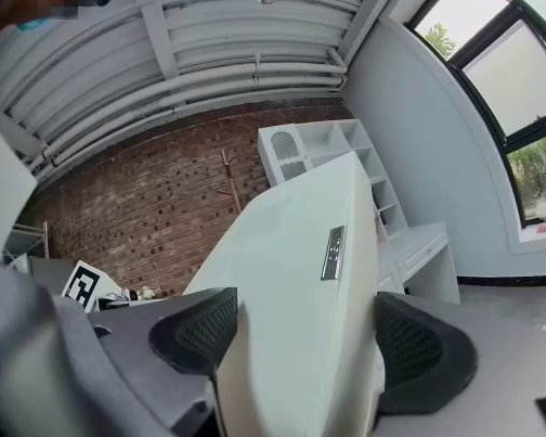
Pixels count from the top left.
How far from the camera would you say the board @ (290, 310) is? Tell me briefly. The z-distance from the camera to the board @ (290, 310) is 79 mm.
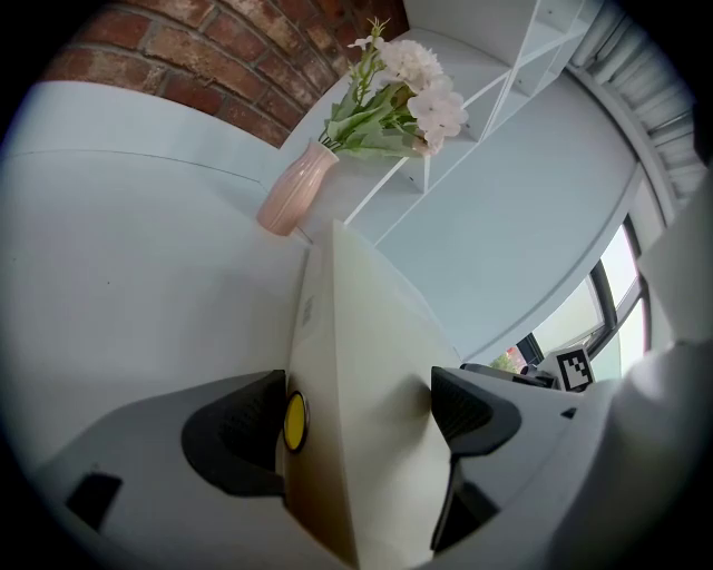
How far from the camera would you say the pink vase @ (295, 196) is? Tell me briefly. The z-distance from the camera to the pink vase @ (295, 196) is 187 mm.
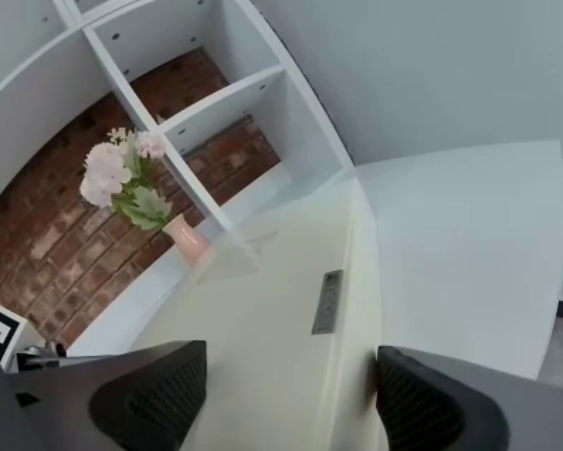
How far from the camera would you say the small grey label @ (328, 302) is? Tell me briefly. The z-distance from the camera to the small grey label @ (328, 302) is 89 mm.
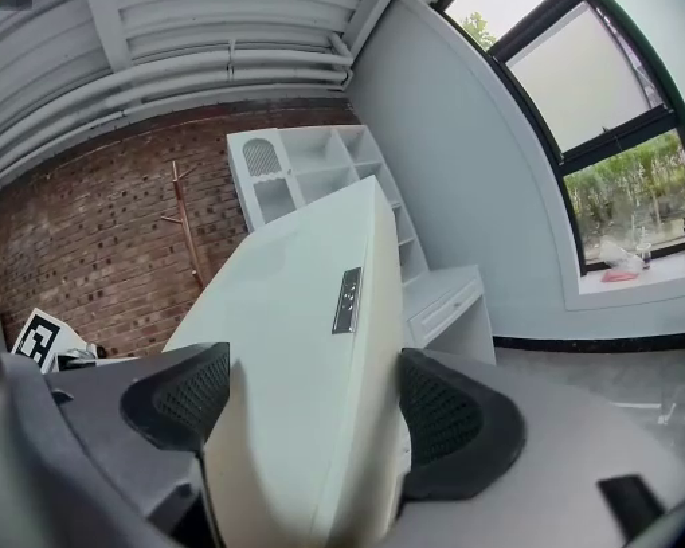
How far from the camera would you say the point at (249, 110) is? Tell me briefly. The z-distance from the camera to the point at (249, 110) is 1222 mm.
